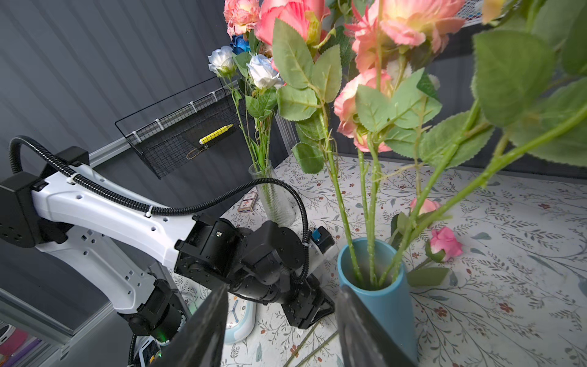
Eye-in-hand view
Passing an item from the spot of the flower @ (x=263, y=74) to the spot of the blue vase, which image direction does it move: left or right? right
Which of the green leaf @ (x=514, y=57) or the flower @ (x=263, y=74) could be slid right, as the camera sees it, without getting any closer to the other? the green leaf
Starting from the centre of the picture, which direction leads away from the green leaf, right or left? left
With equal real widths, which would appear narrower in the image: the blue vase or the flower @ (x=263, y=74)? the flower
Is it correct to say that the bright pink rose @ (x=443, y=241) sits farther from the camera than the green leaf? yes
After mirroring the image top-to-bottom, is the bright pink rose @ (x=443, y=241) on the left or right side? right
